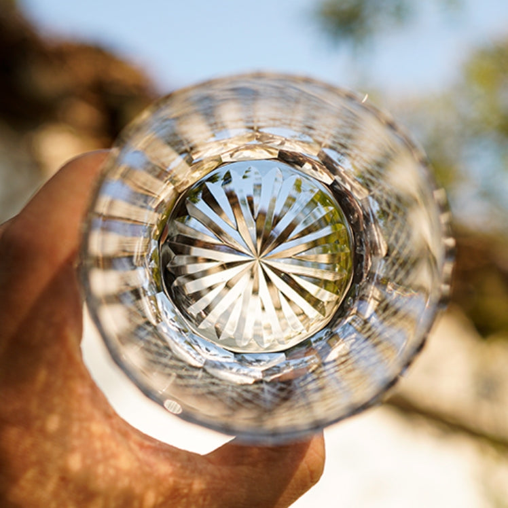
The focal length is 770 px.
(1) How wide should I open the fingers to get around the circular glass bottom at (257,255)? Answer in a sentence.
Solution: To grasp the circular glass bottom at (257,255), the gripper must open about 5.1 cm.
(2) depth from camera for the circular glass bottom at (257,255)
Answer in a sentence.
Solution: The camera sees the circular glass bottom at (257,255) at a depth of 20.9 cm.
